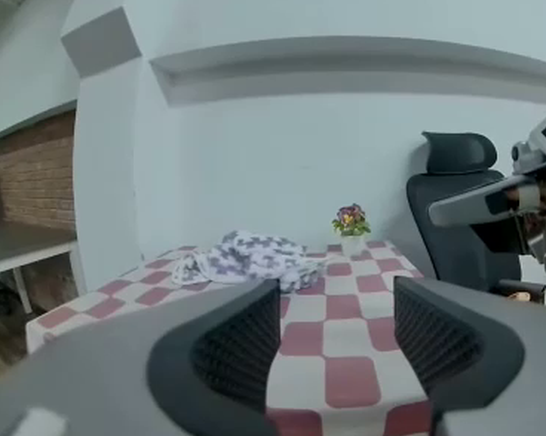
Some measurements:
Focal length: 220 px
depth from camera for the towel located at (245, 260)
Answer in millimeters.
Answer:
It's 597 mm away.
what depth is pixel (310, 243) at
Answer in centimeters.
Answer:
That's 83.6 cm.
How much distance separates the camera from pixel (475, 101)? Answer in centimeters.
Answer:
Approximately 58.7 cm.
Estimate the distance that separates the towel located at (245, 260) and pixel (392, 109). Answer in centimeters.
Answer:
~73.5 cm
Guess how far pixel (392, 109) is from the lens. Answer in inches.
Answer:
The depth is 27.3 in.
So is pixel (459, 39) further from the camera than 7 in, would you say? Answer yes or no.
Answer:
yes
